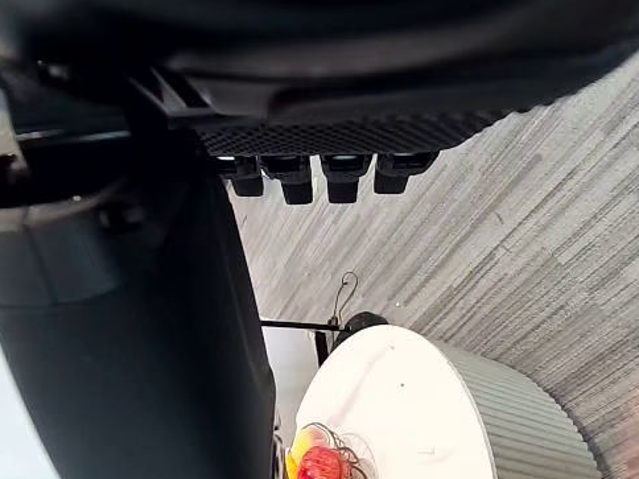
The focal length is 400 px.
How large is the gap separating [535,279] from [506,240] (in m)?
0.135

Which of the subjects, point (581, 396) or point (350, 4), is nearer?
point (350, 4)

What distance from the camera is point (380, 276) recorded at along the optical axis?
1.391m

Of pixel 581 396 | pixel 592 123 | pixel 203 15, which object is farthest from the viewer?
pixel 592 123

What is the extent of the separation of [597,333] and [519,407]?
0.750 ft

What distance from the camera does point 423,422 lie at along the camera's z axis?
1.879 feet

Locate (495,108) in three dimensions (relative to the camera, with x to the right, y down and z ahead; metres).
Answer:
(0.026, -0.019, 0.062)

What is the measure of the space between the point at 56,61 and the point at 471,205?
3.811ft

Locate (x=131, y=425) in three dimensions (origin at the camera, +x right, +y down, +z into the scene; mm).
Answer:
(-25, 25, 51)

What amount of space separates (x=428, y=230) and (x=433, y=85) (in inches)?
48.98

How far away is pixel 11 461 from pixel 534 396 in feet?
3.265

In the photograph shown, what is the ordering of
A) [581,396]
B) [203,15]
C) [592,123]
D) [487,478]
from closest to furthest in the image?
1. [203,15]
2. [487,478]
3. [581,396]
4. [592,123]

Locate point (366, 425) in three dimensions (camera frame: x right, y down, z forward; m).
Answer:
(0.082, 0.327, 0.683)

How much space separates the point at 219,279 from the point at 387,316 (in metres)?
1.246

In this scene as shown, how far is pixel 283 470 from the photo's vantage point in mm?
96

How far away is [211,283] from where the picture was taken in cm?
6.0

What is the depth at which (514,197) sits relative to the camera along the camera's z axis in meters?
0.989

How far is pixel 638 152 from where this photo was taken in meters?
0.758

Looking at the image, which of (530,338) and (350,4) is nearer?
(350,4)

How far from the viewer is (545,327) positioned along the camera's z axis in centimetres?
77.7

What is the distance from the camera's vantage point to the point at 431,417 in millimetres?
566

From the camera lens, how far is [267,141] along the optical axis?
71 millimetres

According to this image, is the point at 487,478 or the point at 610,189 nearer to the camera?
the point at 487,478
